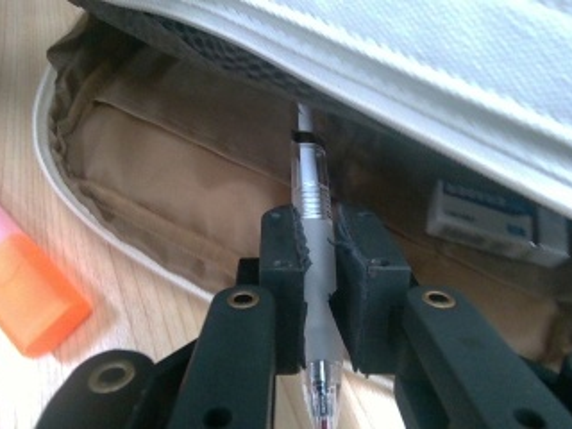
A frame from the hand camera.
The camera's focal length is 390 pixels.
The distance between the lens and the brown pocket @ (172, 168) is 164 millimetres.
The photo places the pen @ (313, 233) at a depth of 94 millimetres.
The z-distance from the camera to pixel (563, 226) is 131 millimetres.
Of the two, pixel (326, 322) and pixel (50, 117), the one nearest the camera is pixel (326, 322).
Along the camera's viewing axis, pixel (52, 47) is 150 millimetres out.
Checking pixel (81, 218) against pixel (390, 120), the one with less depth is pixel (390, 120).
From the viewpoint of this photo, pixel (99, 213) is 158 millimetres away.
